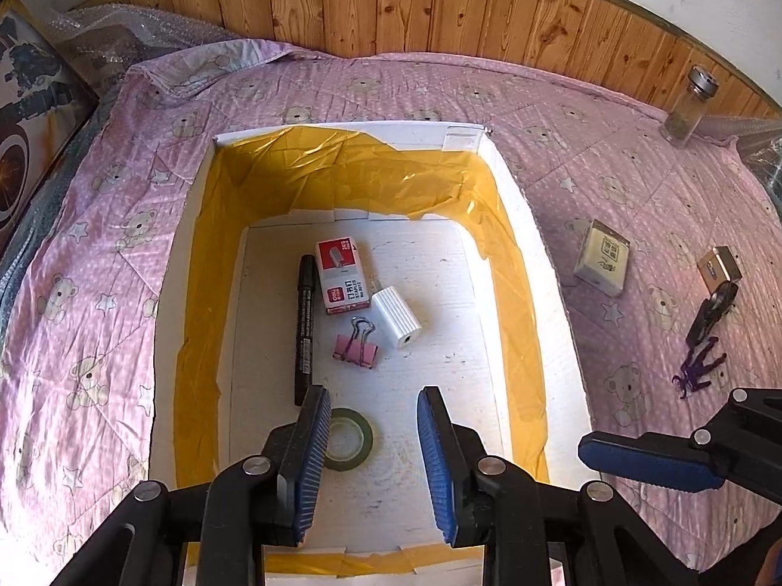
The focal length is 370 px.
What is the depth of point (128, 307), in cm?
31.4
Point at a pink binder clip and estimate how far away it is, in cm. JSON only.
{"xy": [356, 346], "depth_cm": 29.1}
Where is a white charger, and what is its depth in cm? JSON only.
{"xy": [398, 316], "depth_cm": 28.4}
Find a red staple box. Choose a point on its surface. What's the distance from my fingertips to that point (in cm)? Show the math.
Where the fingertips would meet: at (371, 396), depth ≈ 13.1 cm
Red staple box: at (343, 275), depth ≈ 31.7 cm
Forward = object depth - fingertip depth = 31.7 - 13.1 = 18.6 cm
Right of the fingertips ≈ -2.5 cm
Down from the fingertips ≈ -5.8 cm
Distance = √(forward² + right² + down²) = √(18.6² + (-2.5)² + (-5.8)²) = 19.6 cm
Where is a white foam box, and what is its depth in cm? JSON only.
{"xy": [167, 279], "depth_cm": 19.5}
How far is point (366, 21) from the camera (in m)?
0.497
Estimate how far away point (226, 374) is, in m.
0.275
